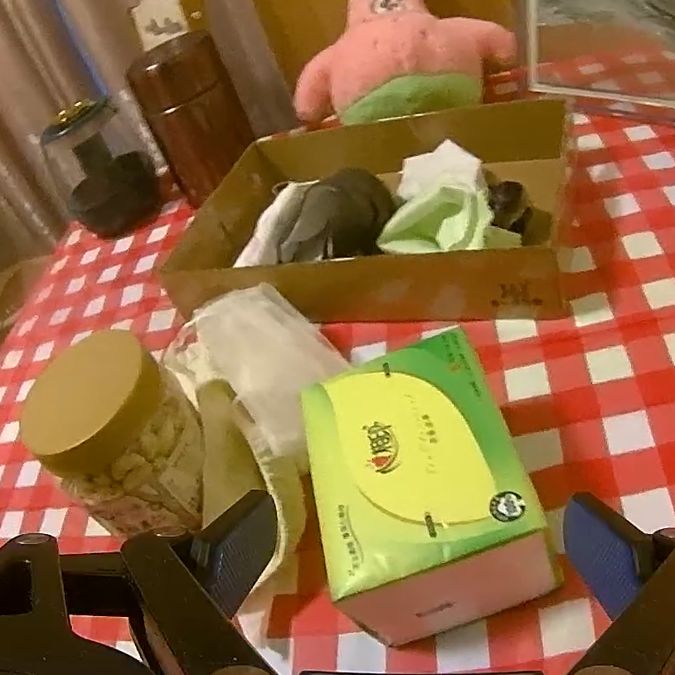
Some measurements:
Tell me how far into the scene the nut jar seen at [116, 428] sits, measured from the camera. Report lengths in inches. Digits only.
11.4

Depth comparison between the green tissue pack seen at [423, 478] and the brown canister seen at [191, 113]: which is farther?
brown canister

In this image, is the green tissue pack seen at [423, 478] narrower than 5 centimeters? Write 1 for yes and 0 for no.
0

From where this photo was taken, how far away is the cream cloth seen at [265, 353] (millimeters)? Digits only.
394

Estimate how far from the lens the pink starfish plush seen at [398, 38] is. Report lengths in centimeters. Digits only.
55.9

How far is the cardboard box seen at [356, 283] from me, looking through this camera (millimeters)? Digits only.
440

